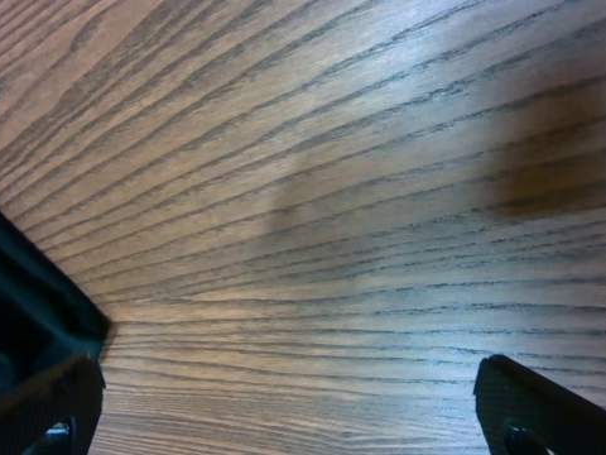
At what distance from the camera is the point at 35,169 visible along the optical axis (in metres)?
0.195

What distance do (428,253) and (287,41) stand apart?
0.082 metres

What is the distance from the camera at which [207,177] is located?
159 millimetres

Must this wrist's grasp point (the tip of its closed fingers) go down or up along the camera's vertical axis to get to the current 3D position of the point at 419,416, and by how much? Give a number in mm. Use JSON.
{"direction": "down", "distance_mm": 39}

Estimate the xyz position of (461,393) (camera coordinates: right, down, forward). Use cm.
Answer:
(5.7, 6.0, 15.1)

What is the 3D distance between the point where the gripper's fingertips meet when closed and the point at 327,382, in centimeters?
8.4

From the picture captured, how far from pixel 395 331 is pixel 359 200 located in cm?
5.1

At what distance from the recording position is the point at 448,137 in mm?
122

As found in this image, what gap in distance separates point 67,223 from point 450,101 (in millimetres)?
183

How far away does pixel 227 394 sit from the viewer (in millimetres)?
200

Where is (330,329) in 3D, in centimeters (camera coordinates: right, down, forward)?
(1.1, 4.0, 16.2)

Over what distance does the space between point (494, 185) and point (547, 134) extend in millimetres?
19

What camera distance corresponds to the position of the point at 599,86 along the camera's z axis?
10.5 centimetres

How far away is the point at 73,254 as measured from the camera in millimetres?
207

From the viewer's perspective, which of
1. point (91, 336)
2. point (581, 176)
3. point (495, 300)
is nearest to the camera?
point (581, 176)

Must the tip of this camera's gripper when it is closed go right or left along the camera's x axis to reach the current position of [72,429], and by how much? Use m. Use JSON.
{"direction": "left", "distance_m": 0.043}

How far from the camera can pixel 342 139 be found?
0.134 m

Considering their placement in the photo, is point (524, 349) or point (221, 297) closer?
point (524, 349)

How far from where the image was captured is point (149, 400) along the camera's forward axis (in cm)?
22.7

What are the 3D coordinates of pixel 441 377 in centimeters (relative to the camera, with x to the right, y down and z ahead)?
(5.0, 5.5, 15.1)

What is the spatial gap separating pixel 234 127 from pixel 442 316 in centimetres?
9.9

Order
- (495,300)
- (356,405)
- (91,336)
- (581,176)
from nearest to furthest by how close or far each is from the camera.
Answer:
1. (581,176)
2. (495,300)
3. (356,405)
4. (91,336)

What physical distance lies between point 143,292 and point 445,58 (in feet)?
0.535

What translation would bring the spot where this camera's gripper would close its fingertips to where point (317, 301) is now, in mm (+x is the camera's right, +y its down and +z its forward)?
(9, -6, 65)

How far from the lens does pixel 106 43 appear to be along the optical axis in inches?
6.07

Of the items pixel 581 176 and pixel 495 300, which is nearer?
pixel 581 176

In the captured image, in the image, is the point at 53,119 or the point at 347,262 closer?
the point at 347,262
